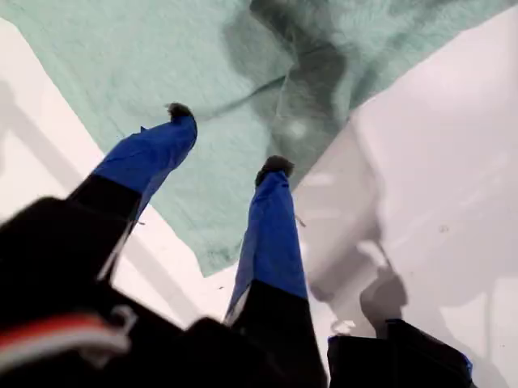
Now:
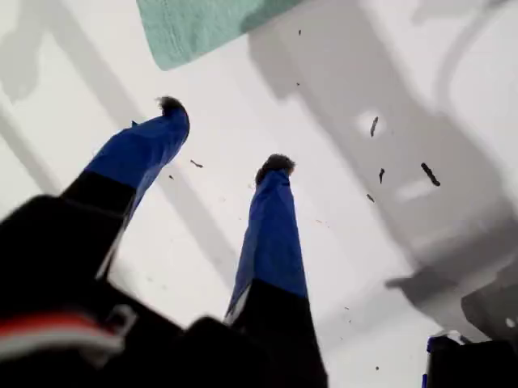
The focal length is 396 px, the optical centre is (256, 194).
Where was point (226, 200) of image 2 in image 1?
[156, 237]
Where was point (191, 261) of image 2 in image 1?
[136, 291]
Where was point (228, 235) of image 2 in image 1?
[162, 265]
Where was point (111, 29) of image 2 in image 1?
[49, 118]
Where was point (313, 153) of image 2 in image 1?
[212, 196]
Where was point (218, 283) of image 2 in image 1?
[160, 306]
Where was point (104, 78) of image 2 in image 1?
[48, 154]
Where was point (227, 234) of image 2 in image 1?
[161, 265]
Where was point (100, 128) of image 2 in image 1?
[48, 192]
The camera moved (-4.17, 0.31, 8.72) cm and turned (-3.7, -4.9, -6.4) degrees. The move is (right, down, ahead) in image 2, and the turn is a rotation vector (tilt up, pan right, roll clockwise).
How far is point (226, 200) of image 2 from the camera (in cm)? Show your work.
Same point in image 1: (156, 237)
Lens distortion: small
Without the rotation = (156, 237) rotated by (3.7, 4.9, 6.4) degrees = (189, 201)
Parallax in x = 189 - 226 = -37 px
Pixels from centre = 189 - 256 = -67 px
Depth = (focal length × move right - pixels from centre × move ahead) / parallax = (396 × (-4.17) - (-67) × 8.72) / (-37) = (-1651.32 - (-584.24)) / (-37) = -1067.08 / (-37) = 28.8 cm
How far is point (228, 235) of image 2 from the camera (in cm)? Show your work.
Same point in image 1: (162, 265)
Lens distortion: small
Without the rotation = (162, 265) rotated by (3.7, 4.9, 6.4) degrees = (192, 229)
Parallax in x = 192 - 228 = -36 px
Pixels from centre = 192 - 256 = -64 px
Depth = (focal length × move right - pixels from centre × move ahead) / parallax = (396 × (-4.17) - (-64) × 8.72) / (-36) = (-1651.32 - (-558.08)) / (-36) = -1093.24 / (-36) = 30.4 cm
